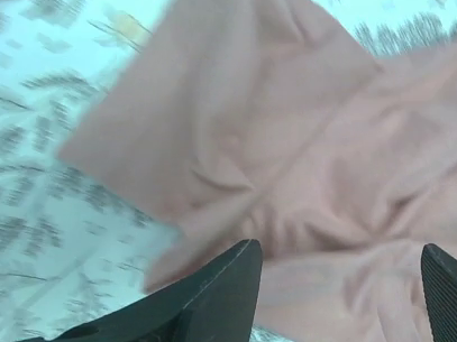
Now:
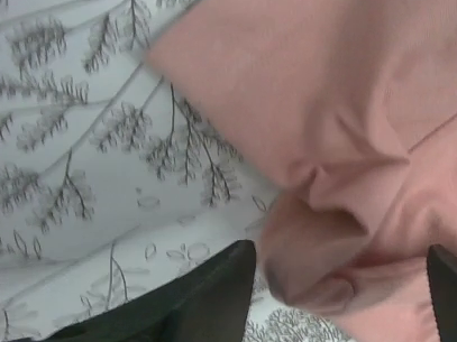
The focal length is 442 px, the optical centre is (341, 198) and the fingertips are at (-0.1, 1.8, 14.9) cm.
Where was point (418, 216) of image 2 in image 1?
[298, 229]
